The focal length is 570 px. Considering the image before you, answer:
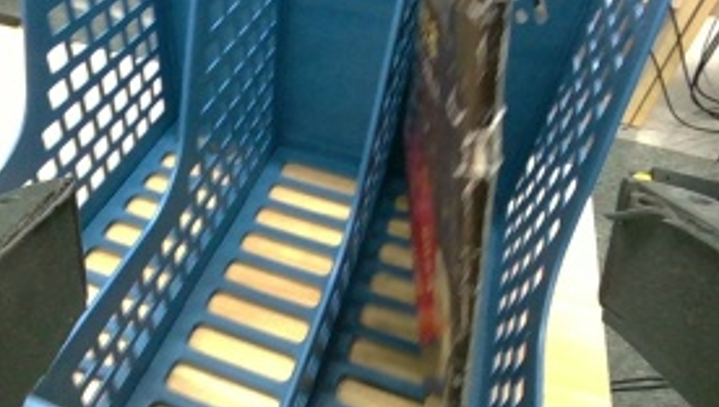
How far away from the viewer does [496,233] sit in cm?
37.0

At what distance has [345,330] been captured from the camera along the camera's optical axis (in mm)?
319

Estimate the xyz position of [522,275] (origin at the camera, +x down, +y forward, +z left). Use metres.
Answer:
(0.033, 0.278, -0.075)

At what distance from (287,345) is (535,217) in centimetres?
14.3

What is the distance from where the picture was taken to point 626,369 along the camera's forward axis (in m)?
1.098

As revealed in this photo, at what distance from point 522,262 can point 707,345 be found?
21.6 centimetres

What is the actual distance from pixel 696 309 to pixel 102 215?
0.331 m

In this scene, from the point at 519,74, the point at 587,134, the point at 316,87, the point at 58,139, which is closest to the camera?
the point at 587,134

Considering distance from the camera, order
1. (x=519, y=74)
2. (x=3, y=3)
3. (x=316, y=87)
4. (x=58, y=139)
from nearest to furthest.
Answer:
(x=58, y=139), (x=519, y=74), (x=316, y=87), (x=3, y=3)

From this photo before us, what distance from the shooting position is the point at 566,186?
25.1 centimetres

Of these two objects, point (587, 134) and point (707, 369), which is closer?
point (707, 369)

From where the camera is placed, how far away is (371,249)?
359 mm

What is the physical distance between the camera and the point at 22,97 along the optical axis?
0.418 m

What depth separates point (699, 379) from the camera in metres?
0.080

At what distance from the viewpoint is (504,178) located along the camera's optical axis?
374mm

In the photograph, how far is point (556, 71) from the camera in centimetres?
32.1

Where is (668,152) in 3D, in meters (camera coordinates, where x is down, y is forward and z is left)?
(-0.130, 1.493, -0.761)

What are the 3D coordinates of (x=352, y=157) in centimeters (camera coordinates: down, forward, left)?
(-3.3, 40.4, 0.5)

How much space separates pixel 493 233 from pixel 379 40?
0.461 feet

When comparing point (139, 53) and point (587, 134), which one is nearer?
point (587, 134)

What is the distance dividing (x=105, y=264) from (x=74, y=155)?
0.069m

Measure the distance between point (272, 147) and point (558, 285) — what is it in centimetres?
20.3
